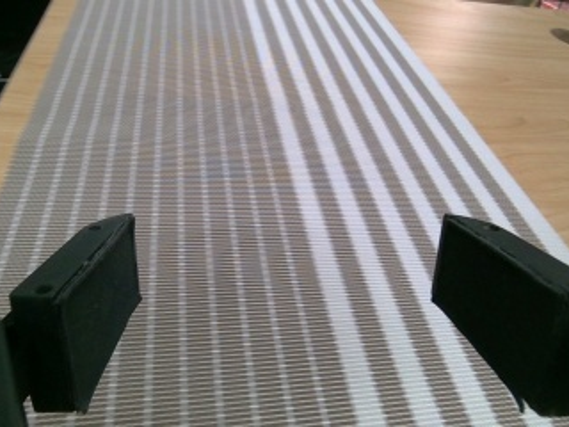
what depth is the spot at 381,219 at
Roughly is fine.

0.21 m

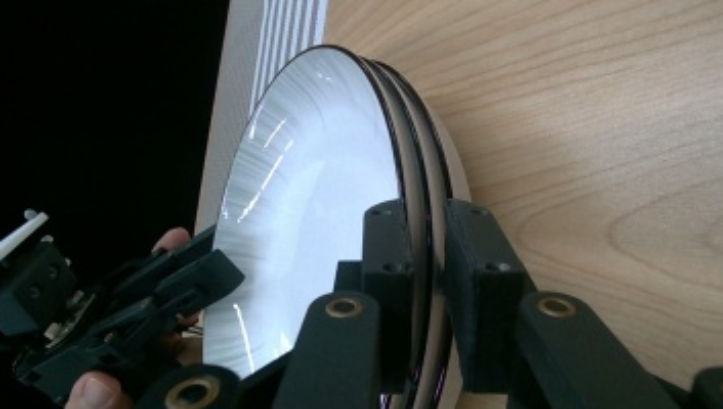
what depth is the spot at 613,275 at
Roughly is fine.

0.11 m

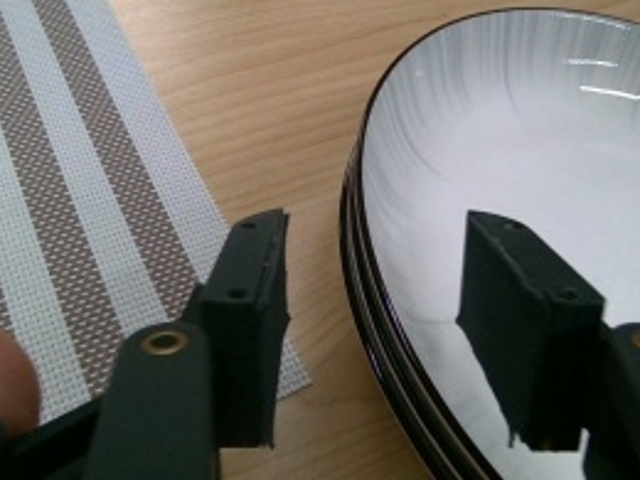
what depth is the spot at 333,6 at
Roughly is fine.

0.23 m

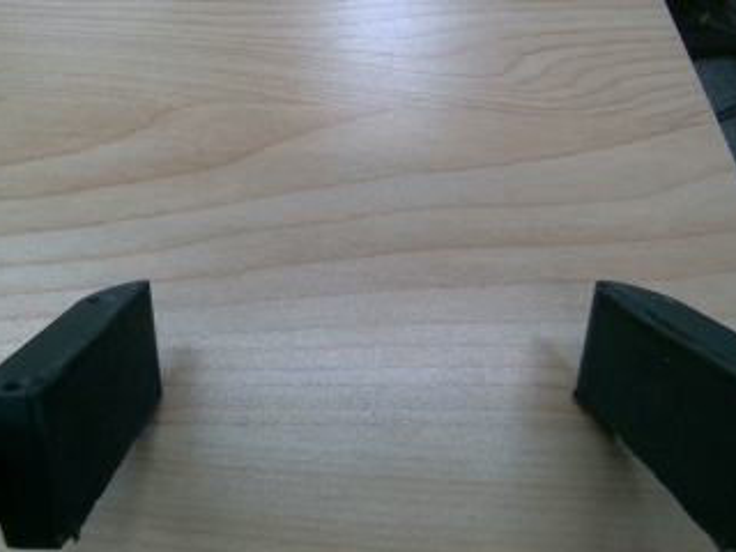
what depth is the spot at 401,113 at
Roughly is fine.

0.14 m

